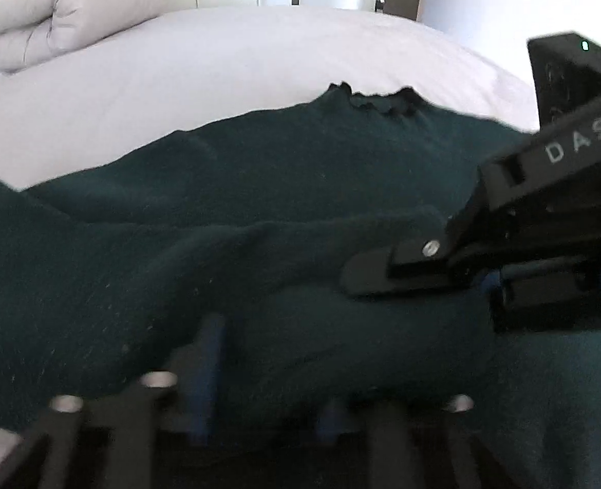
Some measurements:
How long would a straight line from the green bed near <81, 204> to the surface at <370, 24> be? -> green bed not visible
